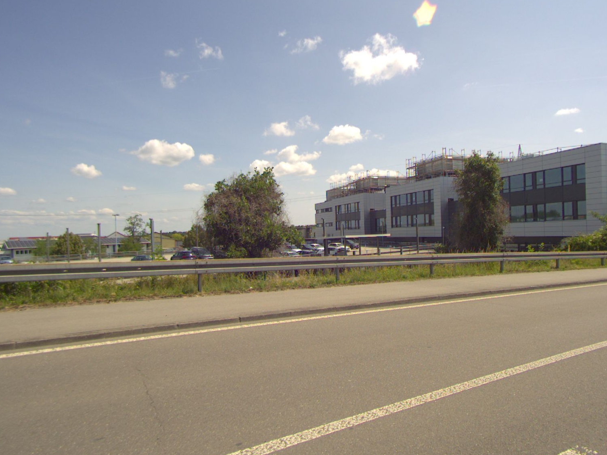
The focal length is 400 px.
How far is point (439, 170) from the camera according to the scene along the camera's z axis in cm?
7934

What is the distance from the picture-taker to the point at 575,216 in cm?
4996

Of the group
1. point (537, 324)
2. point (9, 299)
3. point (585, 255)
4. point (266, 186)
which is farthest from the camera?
point (585, 255)

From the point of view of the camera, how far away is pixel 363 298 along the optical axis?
8334mm

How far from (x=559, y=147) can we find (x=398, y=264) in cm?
4962

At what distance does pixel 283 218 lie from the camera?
1421 cm

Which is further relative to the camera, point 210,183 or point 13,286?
point 210,183

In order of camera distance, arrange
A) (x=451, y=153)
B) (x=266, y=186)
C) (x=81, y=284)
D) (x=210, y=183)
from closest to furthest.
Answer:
(x=81, y=284)
(x=210, y=183)
(x=266, y=186)
(x=451, y=153)

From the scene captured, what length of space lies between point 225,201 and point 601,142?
172 feet

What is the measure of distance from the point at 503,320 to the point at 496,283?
15.3 feet

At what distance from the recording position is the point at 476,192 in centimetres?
1900

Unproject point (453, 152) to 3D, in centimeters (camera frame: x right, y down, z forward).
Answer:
(2988, -1433, 7956)

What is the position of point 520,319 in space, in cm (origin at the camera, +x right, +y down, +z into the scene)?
(370, 152, 681)

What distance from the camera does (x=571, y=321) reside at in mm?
6720

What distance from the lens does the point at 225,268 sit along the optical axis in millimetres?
9324

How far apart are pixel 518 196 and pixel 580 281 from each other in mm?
50842

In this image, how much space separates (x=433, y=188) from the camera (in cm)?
7403

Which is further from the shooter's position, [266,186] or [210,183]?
[266,186]

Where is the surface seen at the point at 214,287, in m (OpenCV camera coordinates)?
(-2.11, 1.37, 9.37)

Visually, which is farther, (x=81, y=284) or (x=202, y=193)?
(x=202, y=193)

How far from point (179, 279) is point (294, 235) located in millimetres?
4326

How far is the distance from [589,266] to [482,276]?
25.4ft

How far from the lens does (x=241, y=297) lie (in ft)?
27.2
